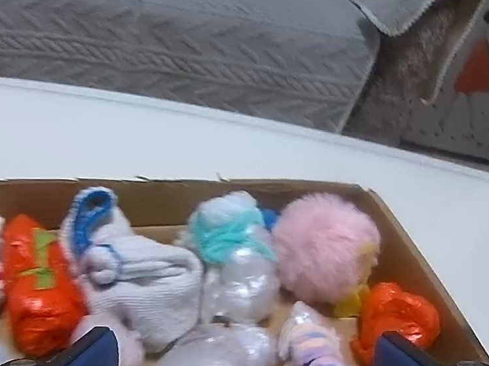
- Relative to the pink fluffy ball, tell me if the shallow cardboard box near (407, 263) is right or left in the image.
- right
- Robot gripper fingers open to 100 millimetres: is the pink fluffy ball too wide to fit between them? True or false?
- false
